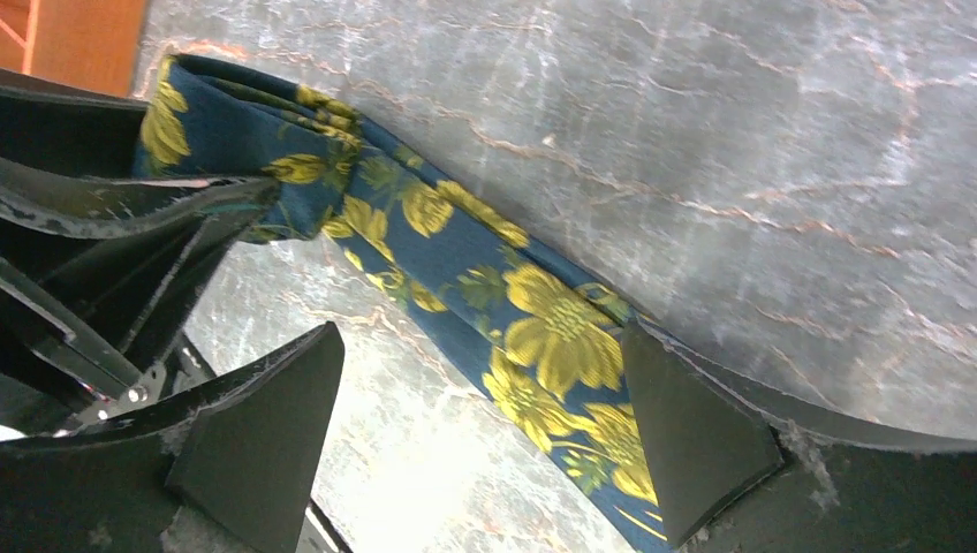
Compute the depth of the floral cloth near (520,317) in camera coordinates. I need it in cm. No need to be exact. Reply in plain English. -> The camera sees the floral cloth at a depth of 17 cm.
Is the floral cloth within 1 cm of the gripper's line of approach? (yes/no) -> No.
